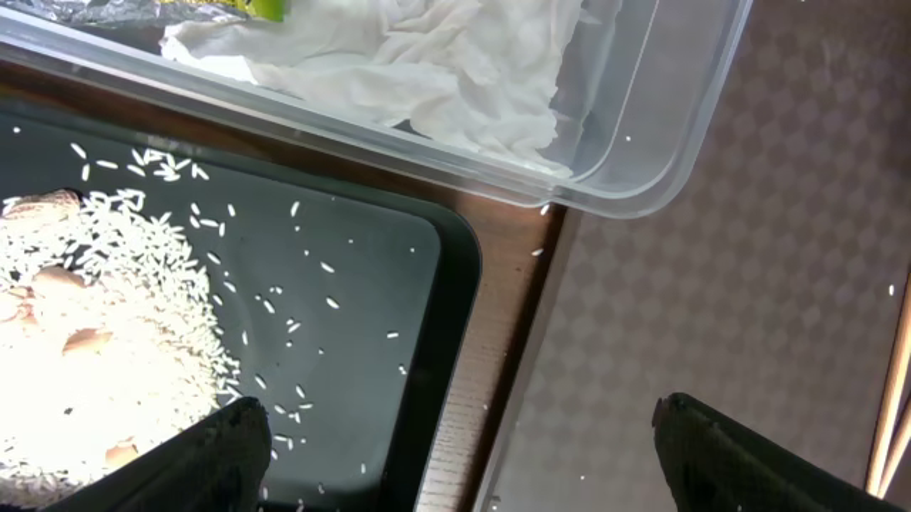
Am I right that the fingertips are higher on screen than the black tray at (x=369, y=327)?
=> no
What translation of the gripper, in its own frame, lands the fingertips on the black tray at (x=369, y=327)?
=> 4.2 cm to the left; 5.6 cm down; 11.4 cm forward
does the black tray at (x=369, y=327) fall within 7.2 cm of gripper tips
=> no
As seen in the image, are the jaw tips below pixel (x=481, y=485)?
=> no
